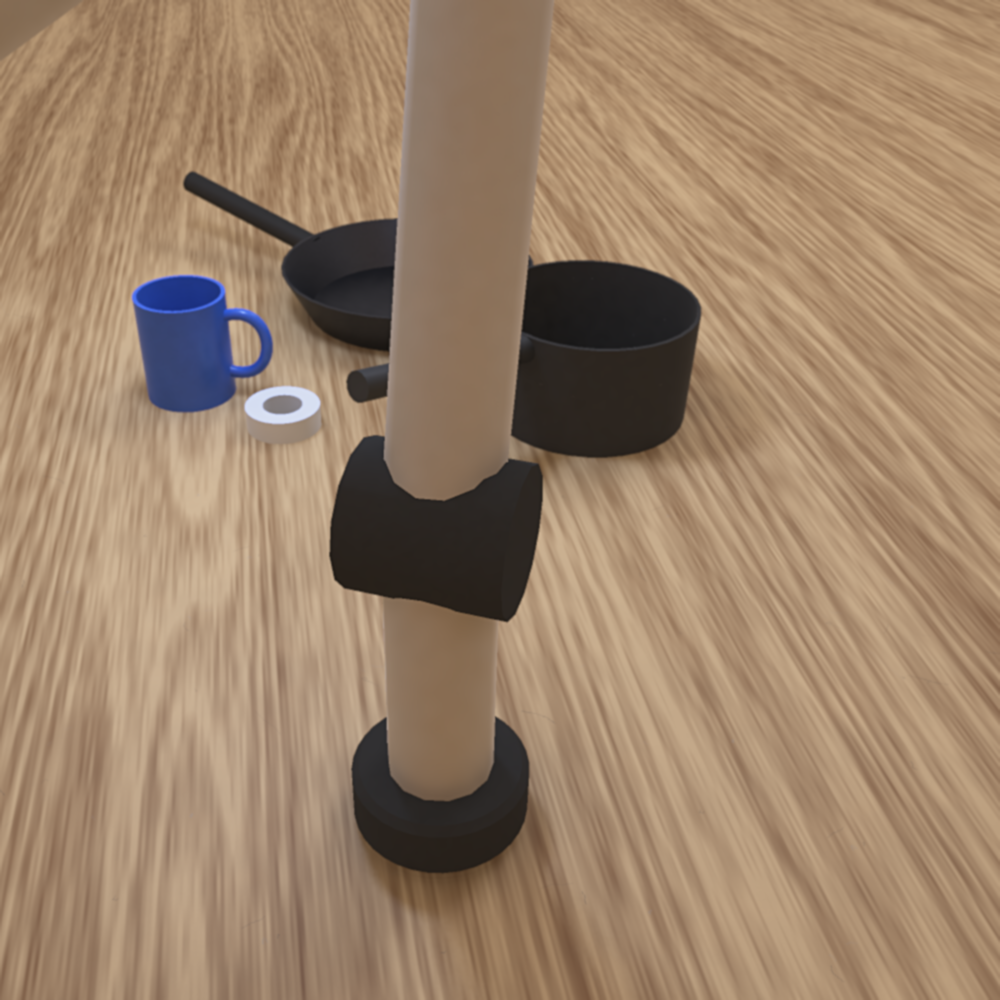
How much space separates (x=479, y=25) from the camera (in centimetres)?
40.6

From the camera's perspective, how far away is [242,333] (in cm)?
105.9

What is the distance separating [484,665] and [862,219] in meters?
1.011

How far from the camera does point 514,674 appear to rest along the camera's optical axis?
694 millimetres

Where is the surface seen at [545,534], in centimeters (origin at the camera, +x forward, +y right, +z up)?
(81.3, 3.2, -2.5)

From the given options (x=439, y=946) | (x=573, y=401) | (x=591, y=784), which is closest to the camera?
(x=439, y=946)

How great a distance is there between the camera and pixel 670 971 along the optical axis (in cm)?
53.3

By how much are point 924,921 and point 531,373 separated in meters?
0.473

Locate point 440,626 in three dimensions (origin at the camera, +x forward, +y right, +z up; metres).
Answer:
(0.503, -0.026, -0.056)

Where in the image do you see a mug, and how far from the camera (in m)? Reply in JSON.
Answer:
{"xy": [192, 342], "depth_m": 0.905}

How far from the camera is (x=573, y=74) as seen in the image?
6.076 ft

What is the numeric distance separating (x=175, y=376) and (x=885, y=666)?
0.578 metres

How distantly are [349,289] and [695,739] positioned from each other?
64.8 centimetres

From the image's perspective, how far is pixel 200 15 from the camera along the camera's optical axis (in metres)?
2.125

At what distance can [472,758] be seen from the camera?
1.830 ft

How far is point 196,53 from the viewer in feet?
6.217

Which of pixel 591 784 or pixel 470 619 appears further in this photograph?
pixel 591 784

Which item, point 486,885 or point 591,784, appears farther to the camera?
point 591,784
